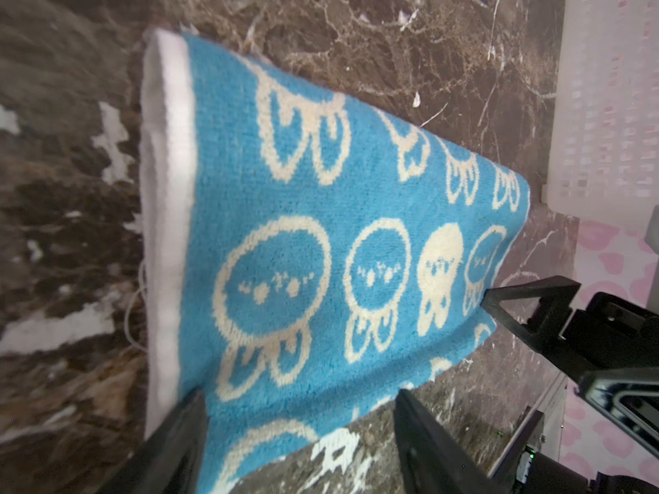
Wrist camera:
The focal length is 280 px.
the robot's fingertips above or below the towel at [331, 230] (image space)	below
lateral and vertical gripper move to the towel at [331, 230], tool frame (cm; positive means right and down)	(1.4, -4.4)
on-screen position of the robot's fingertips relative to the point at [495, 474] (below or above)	above
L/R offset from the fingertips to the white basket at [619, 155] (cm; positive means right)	31.3
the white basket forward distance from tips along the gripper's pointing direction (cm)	21.0
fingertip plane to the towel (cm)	3.9
